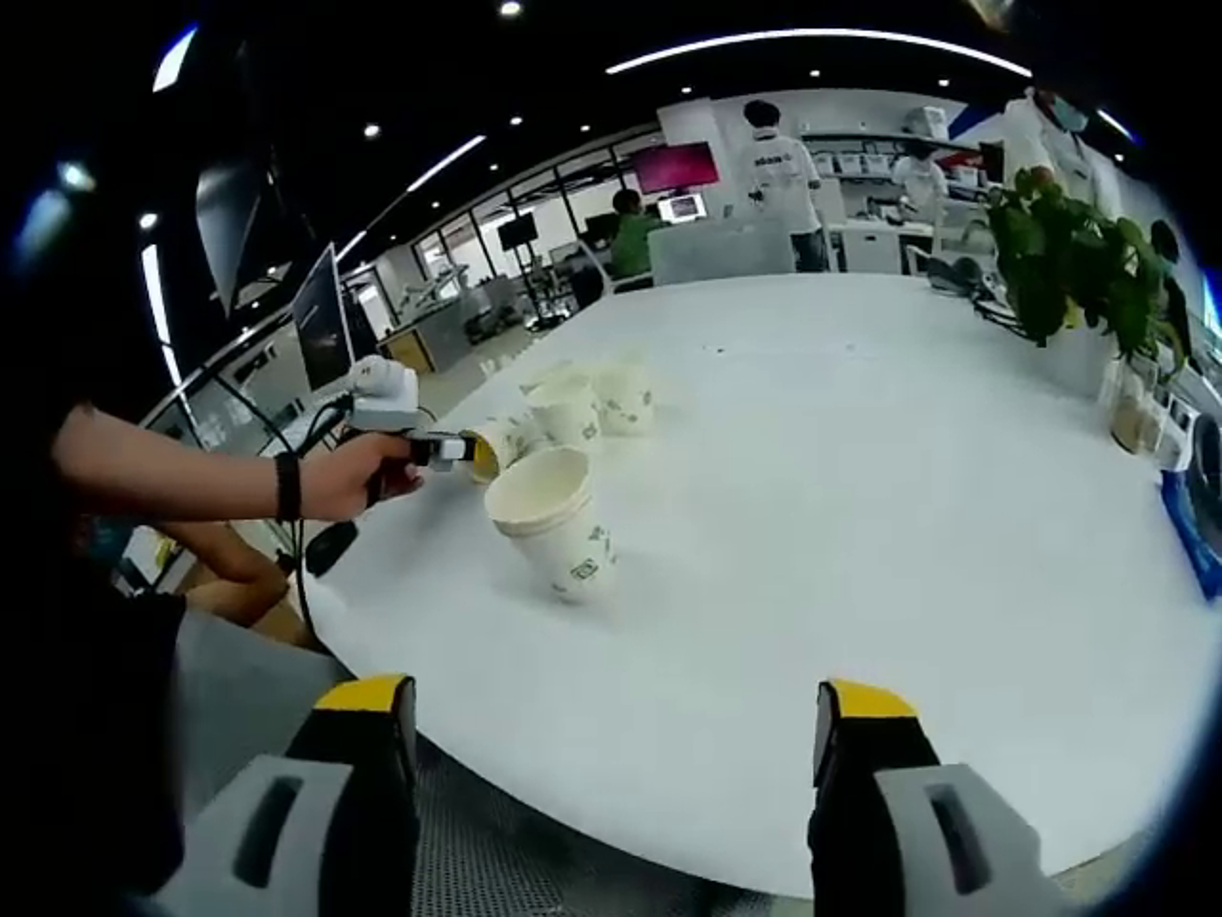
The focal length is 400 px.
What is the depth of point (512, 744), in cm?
21.2
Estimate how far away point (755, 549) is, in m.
0.28
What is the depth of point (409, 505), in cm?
49.5
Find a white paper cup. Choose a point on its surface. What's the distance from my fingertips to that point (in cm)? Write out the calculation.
Where the fingertips would meet: pixel (646, 654), depth ≈ 12.8 cm
White paper cup: pixel (531, 495), depth ≈ 26.7 cm
Ahead = object depth − fingertip depth = 26.7 − 12.8 = 13.9 cm
Right of the fingertips ≈ -6.6 cm
Down from the fingertips ≈ -5.1 cm
Distance = √(ahead² + right² + down²) = √(13.9² + (-6.6)² + (-5.1)²) = 16.2 cm
